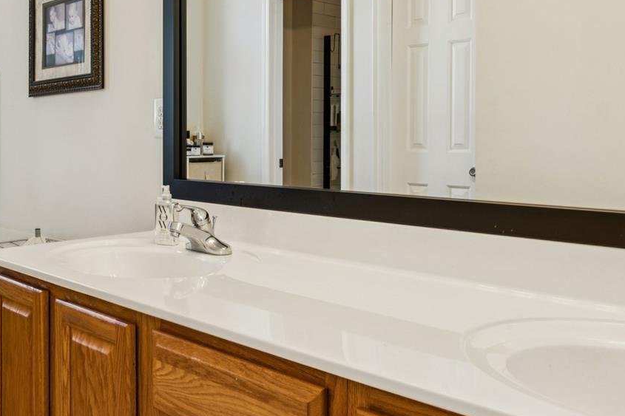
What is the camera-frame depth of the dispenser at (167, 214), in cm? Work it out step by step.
Opposite edges: (165, 185), (166, 245)
True size parallel to the image plane ≈ 15.9 cm
Size in pixels = √((166 - 165)² + (245 - 185)²) = 60 px
Focal length ≈ 670 px
Distance from the camera = focal length · true size / size in pixels = 670 · 15.9 / 60 = 177.6 cm
